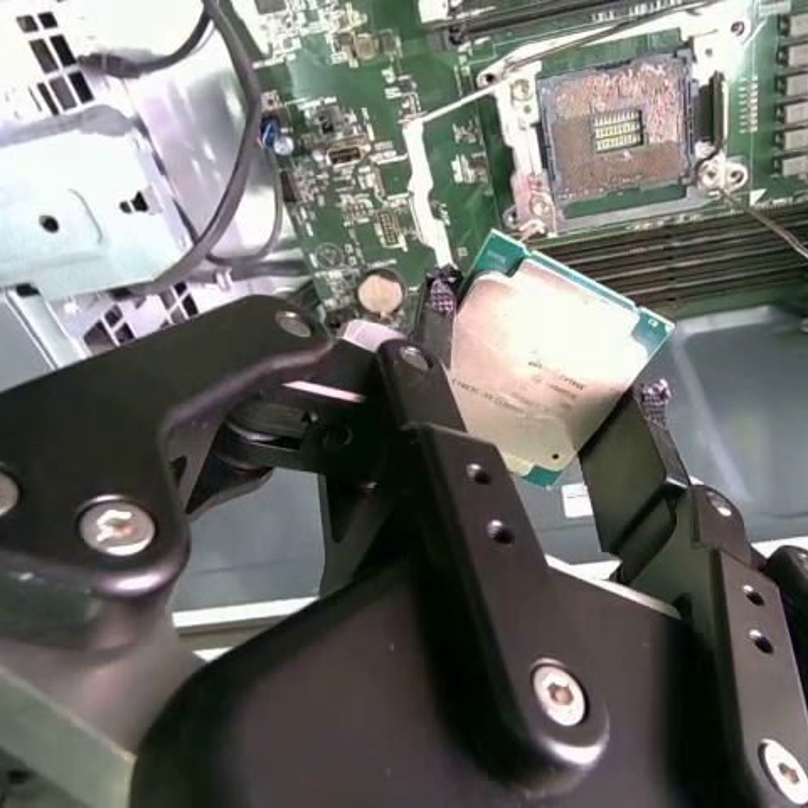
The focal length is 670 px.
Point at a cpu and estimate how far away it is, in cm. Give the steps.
Location: (531, 379)
Edge pixels: (454, 322), (612, 408)
Apparent span = √((612 - 454)² + (408 - 322)²) = 180 px
Actual span ≈ 4.2 cm
Depth = focal length · actual span / apparent span = 670 · 4.2 / 180 = 15.6 cm
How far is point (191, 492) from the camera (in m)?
0.093
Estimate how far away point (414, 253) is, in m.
0.299
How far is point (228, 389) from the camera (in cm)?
8.8
